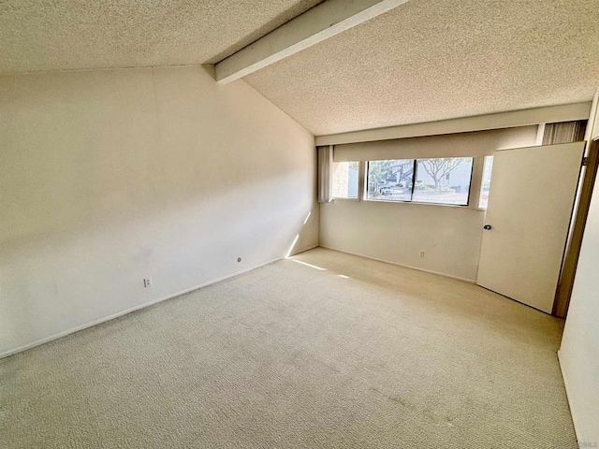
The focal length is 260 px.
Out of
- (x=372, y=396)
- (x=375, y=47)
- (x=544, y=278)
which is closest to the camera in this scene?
(x=372, y=396)

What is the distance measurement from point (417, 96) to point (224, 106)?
2.46 m

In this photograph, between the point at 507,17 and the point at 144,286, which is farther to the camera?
the point at 144,286

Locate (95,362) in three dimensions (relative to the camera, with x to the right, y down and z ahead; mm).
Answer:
(-1719, 1166, 2172)

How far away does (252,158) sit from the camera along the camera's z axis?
3.92m

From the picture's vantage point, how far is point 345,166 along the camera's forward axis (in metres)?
5.05

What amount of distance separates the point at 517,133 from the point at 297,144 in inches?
122

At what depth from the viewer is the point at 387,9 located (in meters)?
1.81

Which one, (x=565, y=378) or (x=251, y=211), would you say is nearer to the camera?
(x=565, y=378)

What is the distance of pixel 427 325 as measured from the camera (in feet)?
8.65

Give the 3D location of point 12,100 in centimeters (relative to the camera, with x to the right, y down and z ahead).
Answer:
(-235, -102, 211)

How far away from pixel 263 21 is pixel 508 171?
10.3 ft

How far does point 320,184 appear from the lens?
5.23 metres

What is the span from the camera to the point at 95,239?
104 inches

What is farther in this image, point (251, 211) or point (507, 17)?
point (251, 211)

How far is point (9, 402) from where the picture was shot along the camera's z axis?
1781mm

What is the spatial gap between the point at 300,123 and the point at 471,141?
2.65 meters

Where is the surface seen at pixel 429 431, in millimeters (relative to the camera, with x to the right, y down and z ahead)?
(780, 1248, 1548)

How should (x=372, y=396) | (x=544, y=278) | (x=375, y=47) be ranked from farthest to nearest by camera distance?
(x=544, y=278)
(x=375, y=47)
(x=372, y=396)

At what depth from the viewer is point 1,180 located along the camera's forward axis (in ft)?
6.92

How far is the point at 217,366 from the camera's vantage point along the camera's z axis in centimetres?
211

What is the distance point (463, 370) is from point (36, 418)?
9.89ft

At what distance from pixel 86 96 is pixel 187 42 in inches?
43.0
